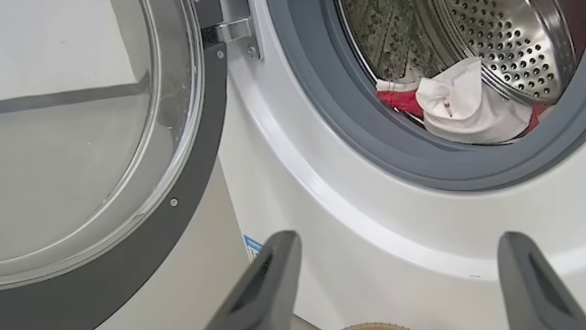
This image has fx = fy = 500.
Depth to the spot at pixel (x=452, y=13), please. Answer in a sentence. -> From where the picture was taken, the spot at pixel (x=452, y=13) is about 0.778m away.
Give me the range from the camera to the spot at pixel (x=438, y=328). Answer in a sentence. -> The camera sees the spot at pixel (x=438, y=328) at a depth of 0.490m.
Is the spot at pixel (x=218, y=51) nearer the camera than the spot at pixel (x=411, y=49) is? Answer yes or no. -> yes
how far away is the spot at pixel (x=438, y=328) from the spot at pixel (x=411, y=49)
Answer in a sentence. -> The spot at pixel (x=411, y=49) and the spot at pixel (x=438, y=328) are 0.460m apart.
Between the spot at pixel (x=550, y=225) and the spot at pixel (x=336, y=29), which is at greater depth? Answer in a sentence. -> Out of the spot at pixel (x=550, y=225) and the spot at pixel (x=336, y=29), the one further from the camera is the spot at pixel (x=336, y=29).
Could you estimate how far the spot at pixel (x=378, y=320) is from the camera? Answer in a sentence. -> The spot at pixel (x=378, y=320) has a depth from the camera of 0.569m.
